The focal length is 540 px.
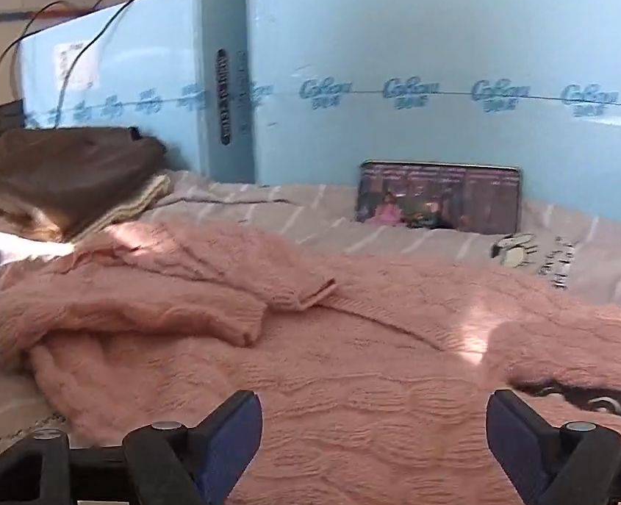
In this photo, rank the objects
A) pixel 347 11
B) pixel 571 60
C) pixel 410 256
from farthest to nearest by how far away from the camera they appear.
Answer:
1. pixel 347 11
2. pixel 571 60
3. pixel 410 256

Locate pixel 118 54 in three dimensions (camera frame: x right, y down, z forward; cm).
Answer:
(-25.6, -25.9, 65.9)

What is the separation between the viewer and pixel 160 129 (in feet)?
2.15

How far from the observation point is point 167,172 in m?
0.63

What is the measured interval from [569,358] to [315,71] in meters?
0.40

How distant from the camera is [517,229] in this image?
431 mm

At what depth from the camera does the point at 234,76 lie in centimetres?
59.5

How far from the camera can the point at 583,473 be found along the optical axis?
0.07 metres

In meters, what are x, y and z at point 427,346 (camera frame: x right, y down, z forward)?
(0.059, 0.048, 0.274)

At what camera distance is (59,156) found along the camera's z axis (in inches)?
23.26

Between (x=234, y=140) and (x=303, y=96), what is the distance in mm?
104

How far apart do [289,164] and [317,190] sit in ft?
0.16

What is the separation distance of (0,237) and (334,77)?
381mm

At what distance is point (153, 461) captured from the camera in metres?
0.08

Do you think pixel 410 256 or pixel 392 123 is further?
pixel 392 123

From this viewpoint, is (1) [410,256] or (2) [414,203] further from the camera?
(2) [414,203]

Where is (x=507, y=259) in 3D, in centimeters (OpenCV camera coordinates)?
(14.7, 0.4, 39.4)

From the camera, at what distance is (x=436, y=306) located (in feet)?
1.01

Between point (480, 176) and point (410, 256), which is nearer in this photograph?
point (410, 256)

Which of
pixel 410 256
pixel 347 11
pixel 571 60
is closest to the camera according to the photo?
pixel 410 256

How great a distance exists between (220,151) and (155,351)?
39.8 cm

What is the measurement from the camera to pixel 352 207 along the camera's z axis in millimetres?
541

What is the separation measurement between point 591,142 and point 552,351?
31.7cm
